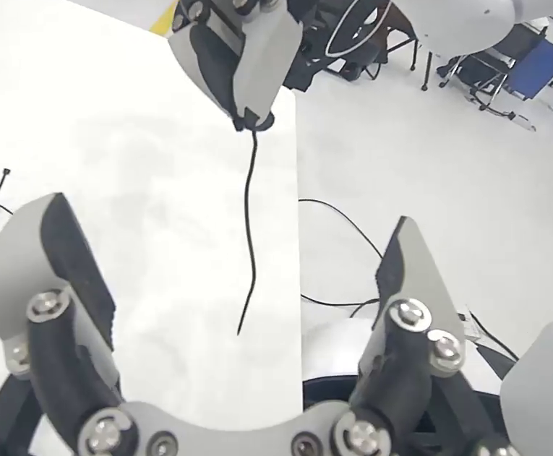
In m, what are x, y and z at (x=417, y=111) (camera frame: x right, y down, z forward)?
(1.079, -0.896, 2.738)

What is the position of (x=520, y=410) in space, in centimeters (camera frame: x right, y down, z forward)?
(27.0, 20.3, 41.1)

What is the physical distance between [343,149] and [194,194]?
1688 millimetres

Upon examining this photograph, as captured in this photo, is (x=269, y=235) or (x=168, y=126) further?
(x=168, y=126)

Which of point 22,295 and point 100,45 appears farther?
point 100,45

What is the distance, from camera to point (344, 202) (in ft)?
5.421

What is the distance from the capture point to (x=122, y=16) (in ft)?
6.141

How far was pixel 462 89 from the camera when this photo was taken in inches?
140.70

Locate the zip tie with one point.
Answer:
(247, 226)

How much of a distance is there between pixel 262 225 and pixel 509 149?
10.681 ft

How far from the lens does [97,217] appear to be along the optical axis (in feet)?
1.057

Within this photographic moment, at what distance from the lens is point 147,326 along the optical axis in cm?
28.0

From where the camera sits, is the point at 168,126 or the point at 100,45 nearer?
the point at 168,126

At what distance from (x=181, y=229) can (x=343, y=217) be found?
1.290 metres

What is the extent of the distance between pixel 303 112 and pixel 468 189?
1109 millimetres

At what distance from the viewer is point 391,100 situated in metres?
2.682

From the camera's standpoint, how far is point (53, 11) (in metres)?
0.523

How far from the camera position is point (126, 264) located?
0.305 m
